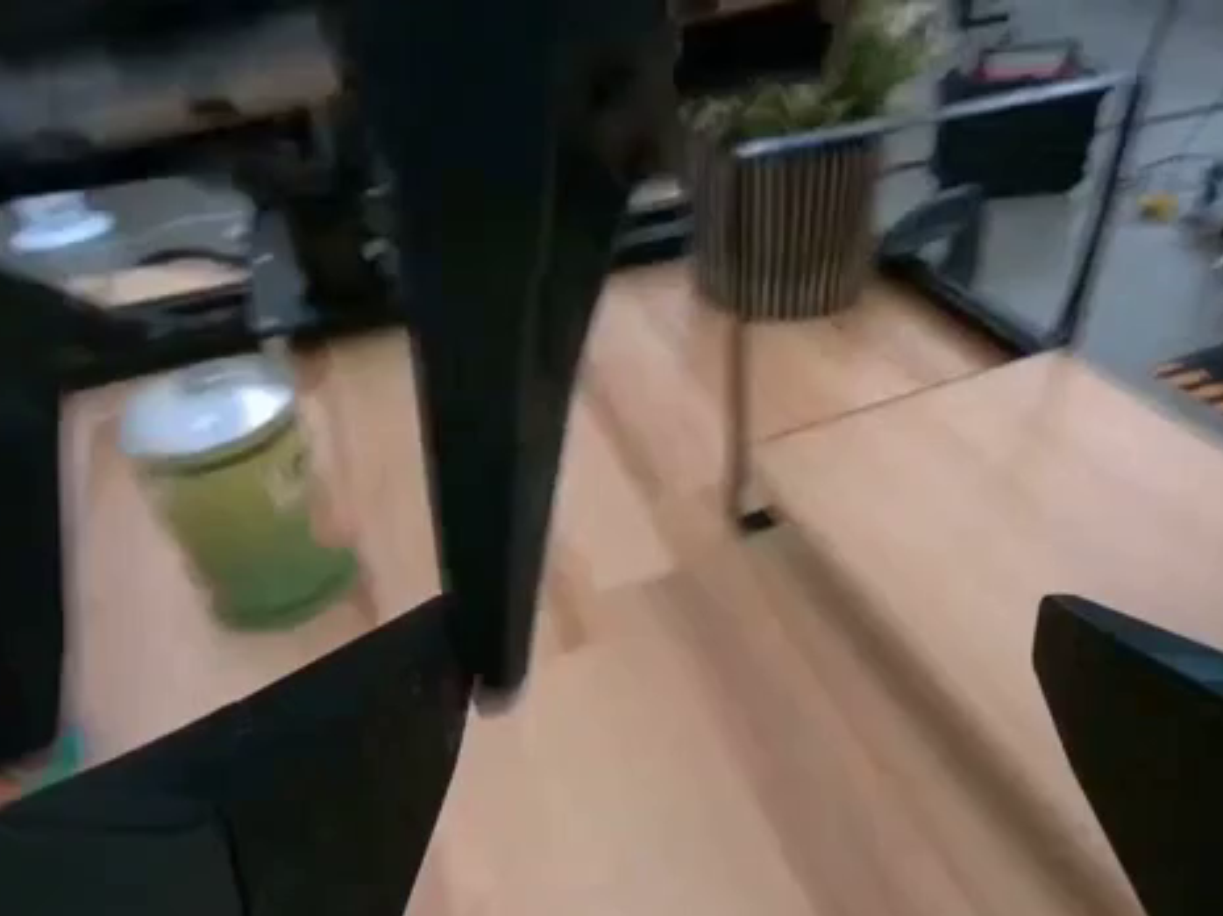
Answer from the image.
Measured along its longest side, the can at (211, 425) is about 5 inches.
